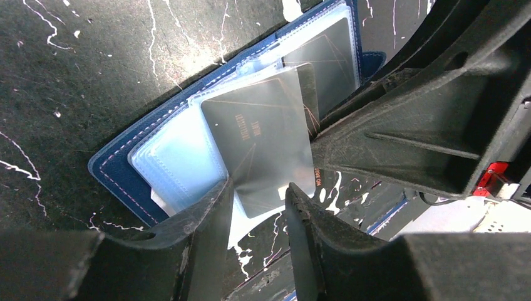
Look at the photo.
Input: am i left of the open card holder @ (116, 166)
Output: nope
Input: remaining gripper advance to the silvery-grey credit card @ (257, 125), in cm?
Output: 1.2
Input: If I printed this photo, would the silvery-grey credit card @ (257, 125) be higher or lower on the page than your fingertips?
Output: higher
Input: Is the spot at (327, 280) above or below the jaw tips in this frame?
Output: below
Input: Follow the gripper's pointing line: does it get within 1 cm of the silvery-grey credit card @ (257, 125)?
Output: nope
